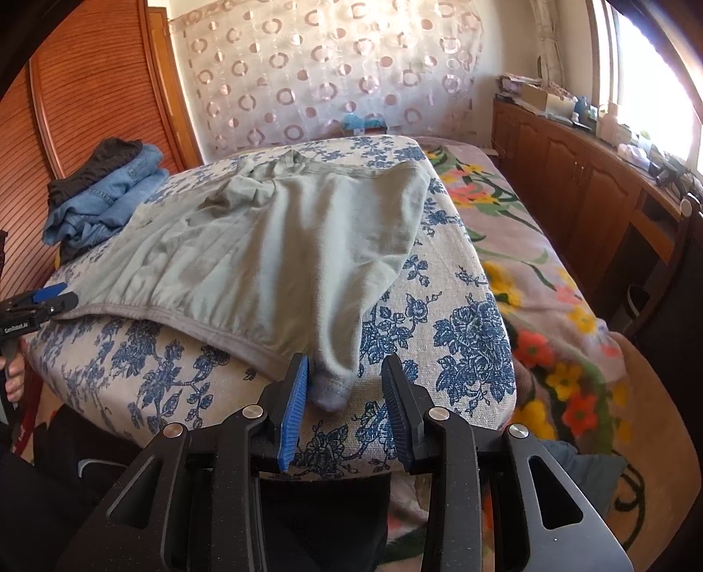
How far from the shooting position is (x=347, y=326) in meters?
0.129

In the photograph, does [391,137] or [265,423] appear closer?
[265,423]

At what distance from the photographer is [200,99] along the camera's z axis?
1.605 meters

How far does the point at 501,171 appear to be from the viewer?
1.634 m

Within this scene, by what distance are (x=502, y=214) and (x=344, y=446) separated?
806 mm

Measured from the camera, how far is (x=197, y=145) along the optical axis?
190.4 cm

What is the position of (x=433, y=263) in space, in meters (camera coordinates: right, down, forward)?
(0.061, -0.019, 0.178)

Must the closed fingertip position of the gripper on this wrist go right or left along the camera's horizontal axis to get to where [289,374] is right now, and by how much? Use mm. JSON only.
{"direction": "left", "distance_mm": 22}

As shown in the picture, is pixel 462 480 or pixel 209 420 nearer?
pixel 462 480

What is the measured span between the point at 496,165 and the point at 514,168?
0.820 ft

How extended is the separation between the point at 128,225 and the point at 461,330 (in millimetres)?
449

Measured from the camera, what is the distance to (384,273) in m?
0.166

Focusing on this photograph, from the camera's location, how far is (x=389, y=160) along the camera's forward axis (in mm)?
321

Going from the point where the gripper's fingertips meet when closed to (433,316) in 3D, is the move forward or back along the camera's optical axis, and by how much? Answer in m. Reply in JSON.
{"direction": "forward", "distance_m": 0.020}

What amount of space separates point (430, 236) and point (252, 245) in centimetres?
13.9

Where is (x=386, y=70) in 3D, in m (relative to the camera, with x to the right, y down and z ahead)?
(0.307, -1.592, 1.452)

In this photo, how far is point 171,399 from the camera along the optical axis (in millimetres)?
126

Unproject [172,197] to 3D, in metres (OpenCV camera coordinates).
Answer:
(-0.278, -0.152, 0.356)

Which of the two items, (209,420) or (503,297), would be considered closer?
(209,420)

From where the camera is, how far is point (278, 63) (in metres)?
1.433

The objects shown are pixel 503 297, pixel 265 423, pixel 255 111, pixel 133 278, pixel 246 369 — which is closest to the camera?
pixel 265 423

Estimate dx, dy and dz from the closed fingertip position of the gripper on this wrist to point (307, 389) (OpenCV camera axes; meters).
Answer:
(-0.017, 0.007, -0.014)

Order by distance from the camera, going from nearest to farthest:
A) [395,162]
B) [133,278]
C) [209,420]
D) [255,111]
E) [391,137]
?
[209,420] < [133,278] < [395,162] < [391,137] < [255,111]

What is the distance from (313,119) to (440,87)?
996 mm

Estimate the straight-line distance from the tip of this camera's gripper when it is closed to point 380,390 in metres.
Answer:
0.021

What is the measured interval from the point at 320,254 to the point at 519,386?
370 mm

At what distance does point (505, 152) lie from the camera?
1.523 metres
